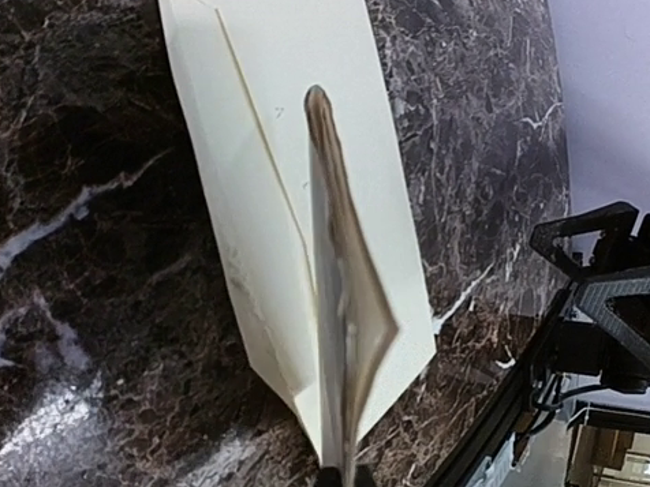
Query: Tell me the distance between point (294, 30) and point (451, 474). (Unit: cm) Reply in plain English.
Result: Around 32.0 centimetres, point to point.
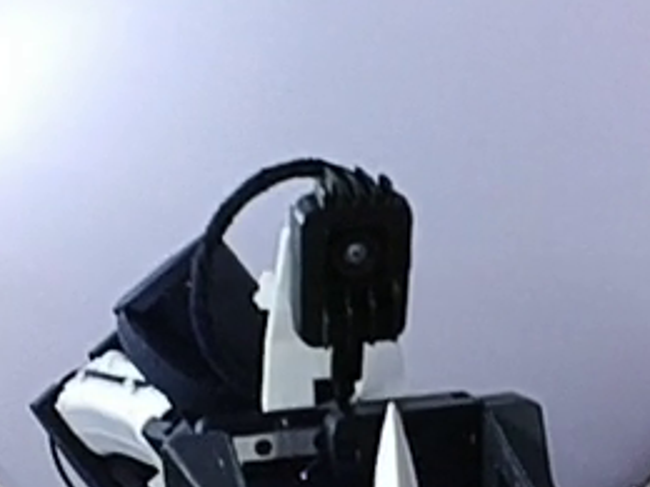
Query: Tell me the distance between point (393, 275) and point (378, 31). (Unit: cm) Reply in plain English.
Result: Around 51.9 centimetres, point to point.
